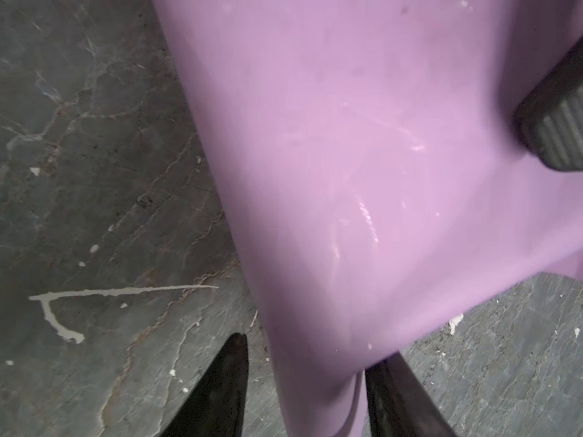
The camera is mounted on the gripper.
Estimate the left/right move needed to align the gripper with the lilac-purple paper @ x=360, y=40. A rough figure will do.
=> Close to 1 centimeter right.
